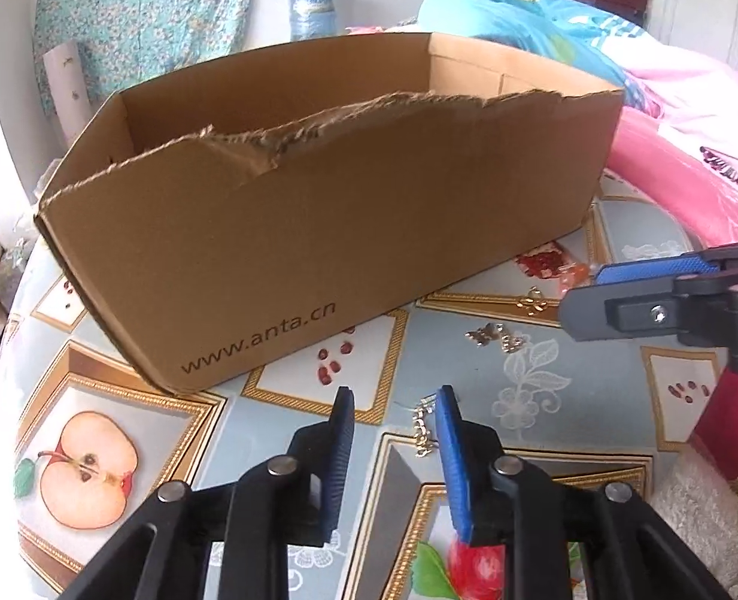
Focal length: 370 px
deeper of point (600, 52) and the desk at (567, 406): point (600, 52)
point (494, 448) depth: 8.6 cm
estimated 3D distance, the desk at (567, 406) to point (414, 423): 7.5 cm
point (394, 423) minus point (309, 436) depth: 6.1 cm
